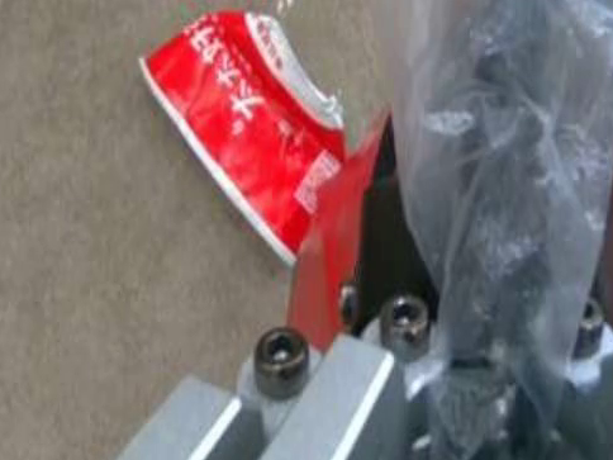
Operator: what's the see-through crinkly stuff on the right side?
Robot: It's a clear plastic sheet or bag.
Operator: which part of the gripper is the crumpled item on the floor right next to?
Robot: the red finger piece
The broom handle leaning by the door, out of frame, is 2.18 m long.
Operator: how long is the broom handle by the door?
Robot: 2.18 m
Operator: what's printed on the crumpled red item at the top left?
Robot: It has white Chinese-style characters printed on it.
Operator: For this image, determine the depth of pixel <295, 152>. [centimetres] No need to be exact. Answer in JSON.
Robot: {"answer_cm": 48}
